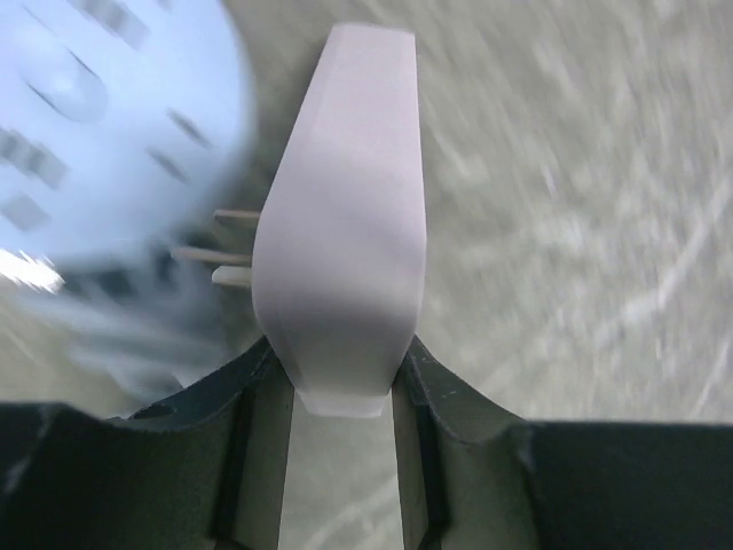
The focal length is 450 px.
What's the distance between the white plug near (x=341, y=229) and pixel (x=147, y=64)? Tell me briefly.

Looks like 8.6 centimetres.

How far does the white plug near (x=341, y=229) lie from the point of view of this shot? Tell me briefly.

Depth: 8.3 centimetres.

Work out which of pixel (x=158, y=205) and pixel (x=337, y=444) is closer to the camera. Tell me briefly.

Pixel (x=158, y=205), I think.

